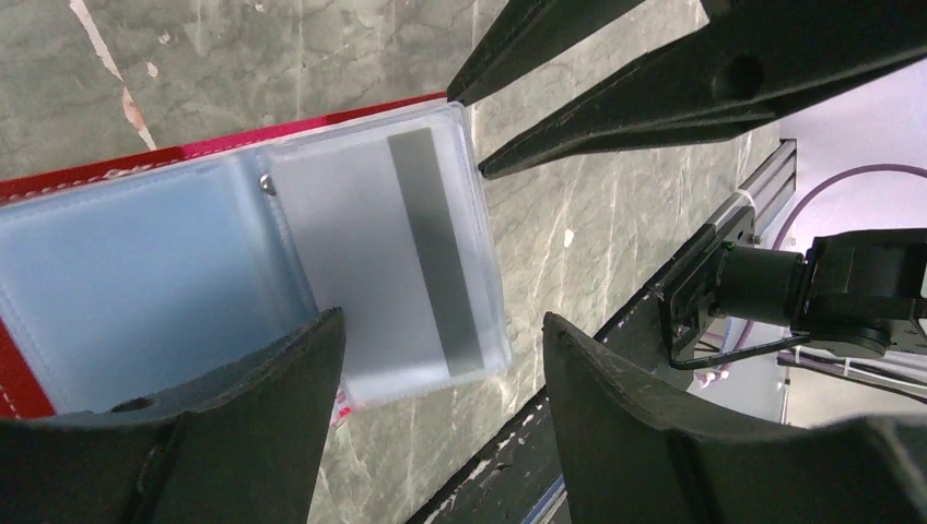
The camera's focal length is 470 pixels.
To grasp the card holder near column 172, row 262, the jaws have to slide left.
Aligning the TCP with the red cover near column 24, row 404 requires a shift to the left.
